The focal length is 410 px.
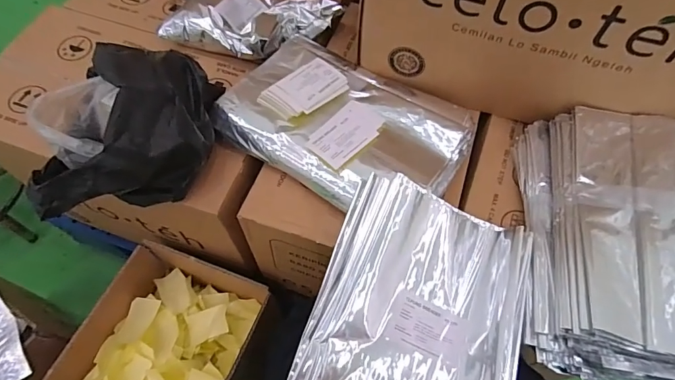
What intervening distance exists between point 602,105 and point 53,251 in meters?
1.166

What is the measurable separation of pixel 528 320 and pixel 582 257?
8.8 centimetres

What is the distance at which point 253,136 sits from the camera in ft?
1.753

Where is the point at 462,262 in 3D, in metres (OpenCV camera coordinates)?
(0.146, 0.083, 0.476)

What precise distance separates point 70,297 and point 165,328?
420 mm

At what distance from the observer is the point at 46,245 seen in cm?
102.1

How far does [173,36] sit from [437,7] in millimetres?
410

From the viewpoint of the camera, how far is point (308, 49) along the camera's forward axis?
0.623m

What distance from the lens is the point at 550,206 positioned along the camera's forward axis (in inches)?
19.65

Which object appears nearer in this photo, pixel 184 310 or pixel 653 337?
pixel 653 337

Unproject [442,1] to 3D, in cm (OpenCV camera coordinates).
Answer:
(12.4, -22.3, 48.4)

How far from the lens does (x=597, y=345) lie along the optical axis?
39.6cm

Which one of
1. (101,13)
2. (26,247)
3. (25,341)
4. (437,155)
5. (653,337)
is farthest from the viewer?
(26,247)

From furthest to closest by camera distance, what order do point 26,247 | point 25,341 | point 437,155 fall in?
point 26,247 → point 25,341 → point 437,155

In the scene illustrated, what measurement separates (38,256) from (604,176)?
3.984 ft

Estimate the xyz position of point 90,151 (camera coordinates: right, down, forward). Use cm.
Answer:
(-27.3, -4.2, 45.5)

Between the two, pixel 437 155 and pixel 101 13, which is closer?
pixel 437 155

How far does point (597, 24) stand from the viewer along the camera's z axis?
0.444 metres

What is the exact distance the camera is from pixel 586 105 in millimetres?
539

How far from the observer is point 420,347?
1.414 ft

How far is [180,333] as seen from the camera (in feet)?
2.338

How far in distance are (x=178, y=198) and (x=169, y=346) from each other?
0.303m

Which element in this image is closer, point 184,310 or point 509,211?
point 509,211
